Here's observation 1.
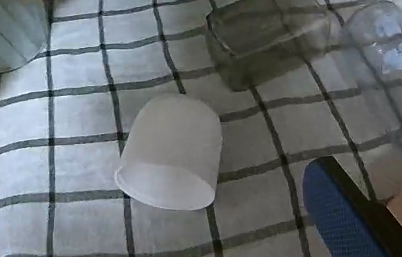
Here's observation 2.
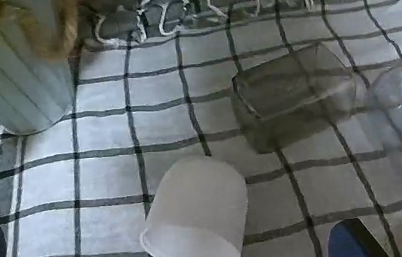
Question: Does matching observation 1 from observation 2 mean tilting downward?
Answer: Yes

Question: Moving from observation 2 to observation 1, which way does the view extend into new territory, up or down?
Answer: Down

